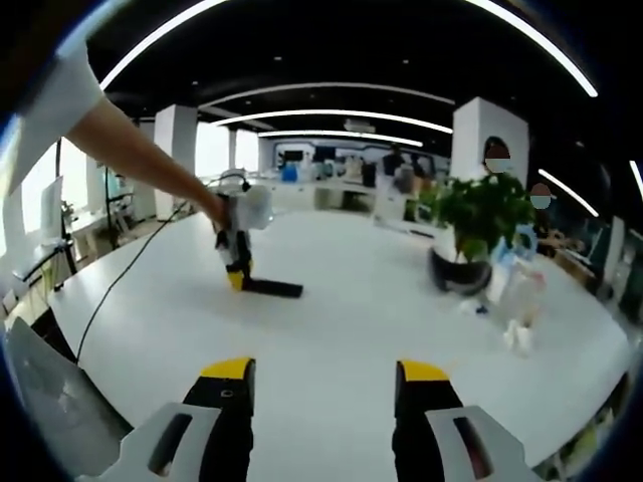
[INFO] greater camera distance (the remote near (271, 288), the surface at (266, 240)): surface at (266, 240)
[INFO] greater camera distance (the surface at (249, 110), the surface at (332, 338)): surface at (249, 110)
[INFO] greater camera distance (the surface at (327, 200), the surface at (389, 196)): surface at (327, 200)
